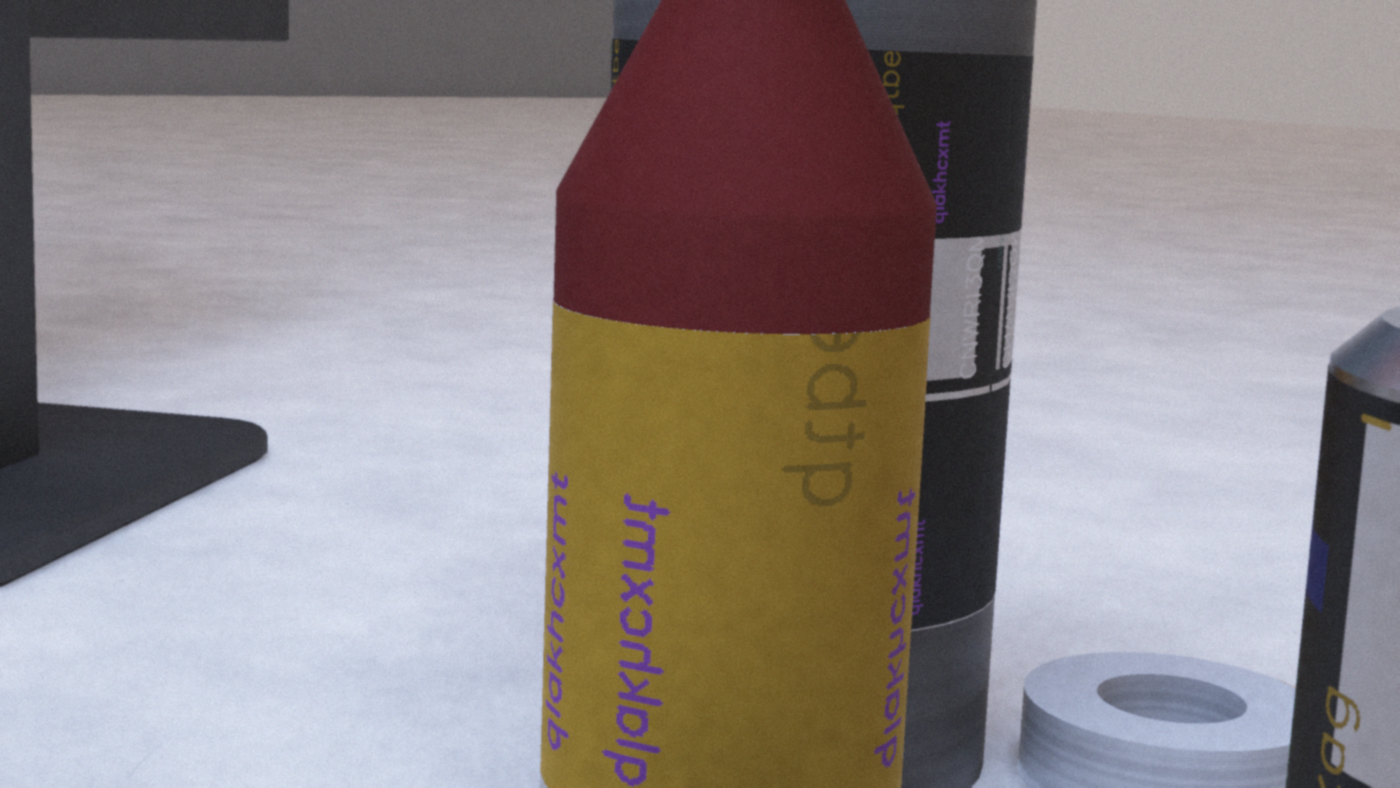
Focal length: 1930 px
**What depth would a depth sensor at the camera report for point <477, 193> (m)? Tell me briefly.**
About 1.860m.

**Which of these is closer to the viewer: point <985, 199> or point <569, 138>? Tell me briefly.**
Looks like point <985, 199>.

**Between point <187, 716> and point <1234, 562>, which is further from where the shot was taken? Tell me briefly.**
Farther: point <1234, 562>

